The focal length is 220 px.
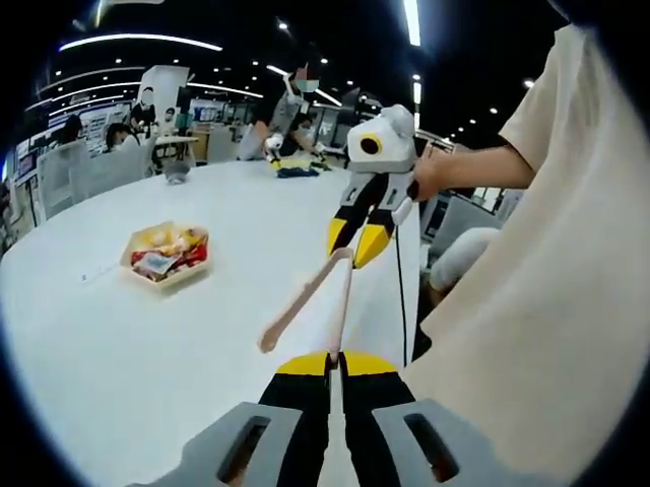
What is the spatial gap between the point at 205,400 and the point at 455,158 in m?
0.490

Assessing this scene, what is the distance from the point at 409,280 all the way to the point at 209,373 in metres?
0.476

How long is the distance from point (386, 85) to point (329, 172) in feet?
14.007

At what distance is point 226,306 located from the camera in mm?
311

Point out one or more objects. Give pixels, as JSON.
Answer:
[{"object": "big white table", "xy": [123, 335]}]

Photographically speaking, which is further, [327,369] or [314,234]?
[314,234]

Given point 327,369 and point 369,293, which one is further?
point 369,293

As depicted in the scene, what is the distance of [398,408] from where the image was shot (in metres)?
0.052

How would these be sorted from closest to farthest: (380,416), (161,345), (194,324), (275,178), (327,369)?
(380,416) → (327,369) → (161,345) → (194,324) → (275,178)

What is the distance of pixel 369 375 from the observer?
0.253ft

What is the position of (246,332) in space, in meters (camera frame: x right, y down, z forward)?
(-0.124, 0.120, 0.284)

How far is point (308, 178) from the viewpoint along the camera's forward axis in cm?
117.6

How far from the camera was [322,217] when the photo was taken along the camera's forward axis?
720 millimetres

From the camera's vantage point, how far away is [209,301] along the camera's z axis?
308mm

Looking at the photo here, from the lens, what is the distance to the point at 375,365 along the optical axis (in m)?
0.085

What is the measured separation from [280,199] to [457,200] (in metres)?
0.995

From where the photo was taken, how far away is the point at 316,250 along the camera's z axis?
20.86 inches

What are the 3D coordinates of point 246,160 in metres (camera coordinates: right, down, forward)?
(-0.580, -0.621, 1.314)
